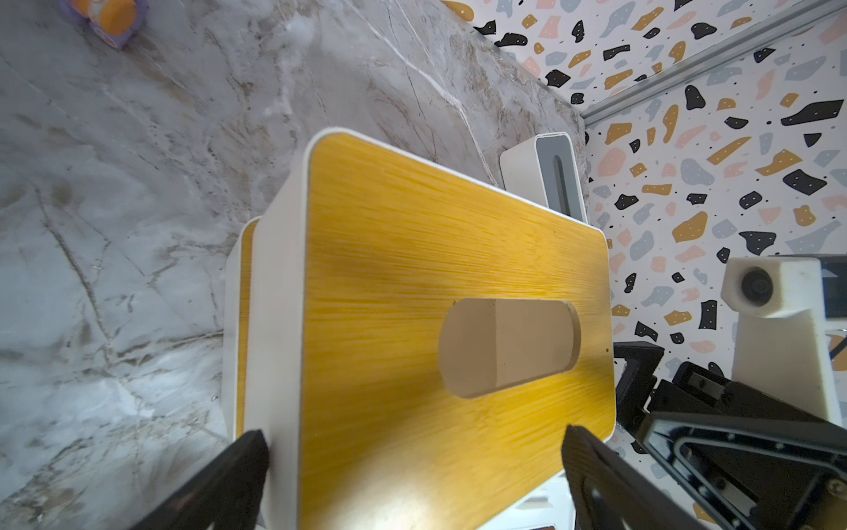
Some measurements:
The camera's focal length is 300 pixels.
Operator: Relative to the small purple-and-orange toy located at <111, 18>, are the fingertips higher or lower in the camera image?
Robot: The fingertips are lower in the camera image.
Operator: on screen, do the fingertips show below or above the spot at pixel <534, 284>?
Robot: The fingertips appear below the spot at pixel <534, 284> in the camera image.
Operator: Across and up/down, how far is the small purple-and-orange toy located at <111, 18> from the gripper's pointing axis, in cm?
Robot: Move 17.9 cm to the left and 13.5 cm up.
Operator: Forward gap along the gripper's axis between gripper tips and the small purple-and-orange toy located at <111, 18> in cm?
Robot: I'd say 15.7 cm.
